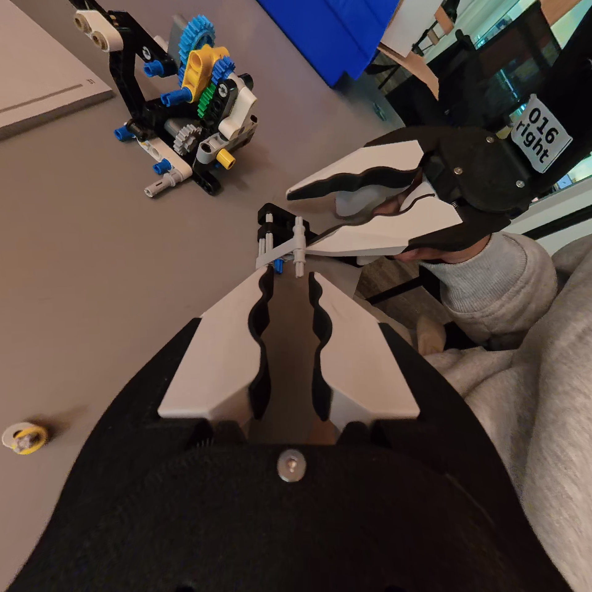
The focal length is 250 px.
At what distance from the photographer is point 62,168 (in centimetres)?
11.7

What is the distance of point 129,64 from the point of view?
0.412 feet

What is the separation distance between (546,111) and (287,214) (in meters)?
0.163

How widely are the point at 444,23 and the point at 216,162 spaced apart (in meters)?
1.560

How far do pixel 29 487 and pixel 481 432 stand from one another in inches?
5.37

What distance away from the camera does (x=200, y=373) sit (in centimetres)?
7.4

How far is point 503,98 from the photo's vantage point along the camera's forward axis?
157.4 cm

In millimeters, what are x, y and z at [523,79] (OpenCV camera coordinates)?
(1385, -1319, 1511)

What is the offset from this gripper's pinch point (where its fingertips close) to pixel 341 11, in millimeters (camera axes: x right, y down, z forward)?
(49, -287, 111)

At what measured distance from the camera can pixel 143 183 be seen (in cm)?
13.7

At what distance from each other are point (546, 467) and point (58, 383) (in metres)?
0.230

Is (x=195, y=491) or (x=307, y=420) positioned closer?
(x=195, y=491)

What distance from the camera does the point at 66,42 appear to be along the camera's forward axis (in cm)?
13.9

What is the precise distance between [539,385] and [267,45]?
393mm

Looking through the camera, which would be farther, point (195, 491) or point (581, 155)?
point (581, 155)

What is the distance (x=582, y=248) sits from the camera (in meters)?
0.230

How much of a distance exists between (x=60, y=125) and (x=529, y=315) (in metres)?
0.362

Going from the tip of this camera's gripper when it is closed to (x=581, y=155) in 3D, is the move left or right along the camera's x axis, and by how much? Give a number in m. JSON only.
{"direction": "right", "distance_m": 0.165}

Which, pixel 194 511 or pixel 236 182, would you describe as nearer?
pixel 194 511

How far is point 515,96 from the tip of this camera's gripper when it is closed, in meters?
2.307

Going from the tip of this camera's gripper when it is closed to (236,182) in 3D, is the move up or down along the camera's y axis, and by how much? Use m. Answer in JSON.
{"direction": "up", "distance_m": 0.067}

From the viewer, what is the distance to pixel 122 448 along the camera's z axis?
0.184 feet

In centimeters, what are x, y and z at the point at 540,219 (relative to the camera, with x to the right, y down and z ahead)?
(211.0, -66.4, 214.4)

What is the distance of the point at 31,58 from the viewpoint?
0.122 metres

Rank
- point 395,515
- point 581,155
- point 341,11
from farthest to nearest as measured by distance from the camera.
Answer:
point 341,11 > point 581,155 > point 395,515

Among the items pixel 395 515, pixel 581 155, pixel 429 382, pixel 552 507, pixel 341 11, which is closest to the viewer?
pixel 395 515

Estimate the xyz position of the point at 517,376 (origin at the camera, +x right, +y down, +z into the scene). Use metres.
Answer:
(0.164, 0.059, 0.184)
